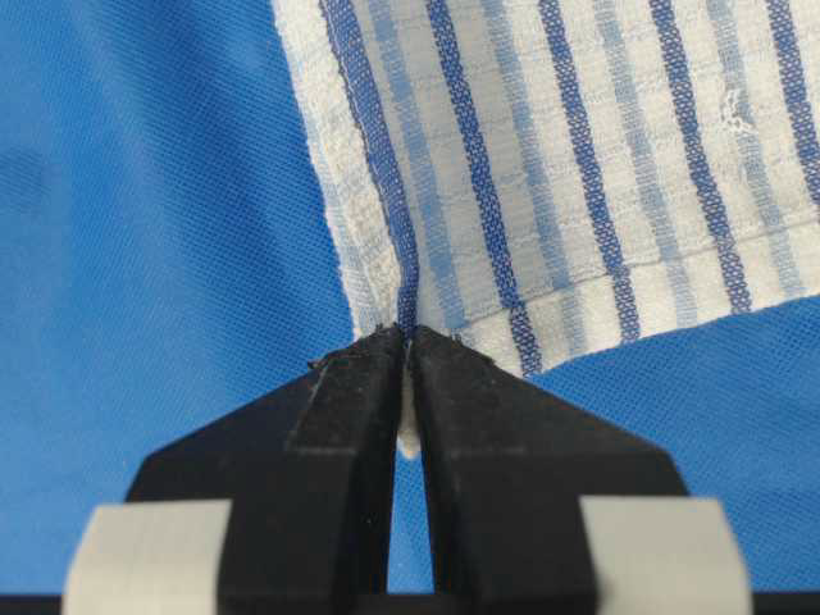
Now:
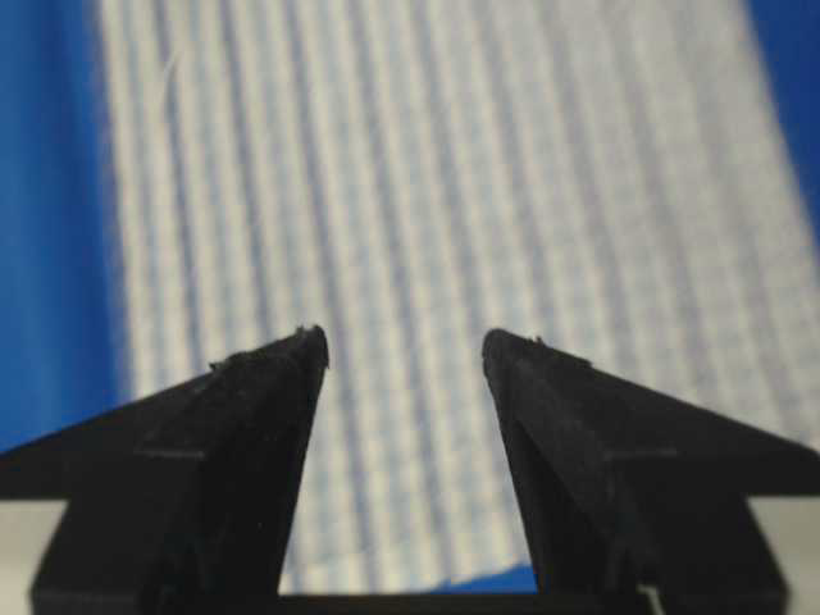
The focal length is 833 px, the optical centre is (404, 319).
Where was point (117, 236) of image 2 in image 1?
out of view
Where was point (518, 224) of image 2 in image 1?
out of view
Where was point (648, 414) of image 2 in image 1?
on the gripper
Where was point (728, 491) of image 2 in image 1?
on the gripper
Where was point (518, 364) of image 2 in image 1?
on the gripper
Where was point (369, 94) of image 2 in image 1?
out of view
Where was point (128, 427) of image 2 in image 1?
on the gripper
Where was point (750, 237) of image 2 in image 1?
out of view
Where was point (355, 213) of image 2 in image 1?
out of view
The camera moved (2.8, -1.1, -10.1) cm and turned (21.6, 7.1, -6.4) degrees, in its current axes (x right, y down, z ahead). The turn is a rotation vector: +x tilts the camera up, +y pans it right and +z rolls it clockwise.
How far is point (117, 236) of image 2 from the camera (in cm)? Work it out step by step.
In image 1: out of view, so can't triangulate
Estimated depth ≈ 33.6 cm
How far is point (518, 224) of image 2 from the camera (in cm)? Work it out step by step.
In image 1: out of view, so can't triangulate
Estimated depth ≈ 33.4 cm
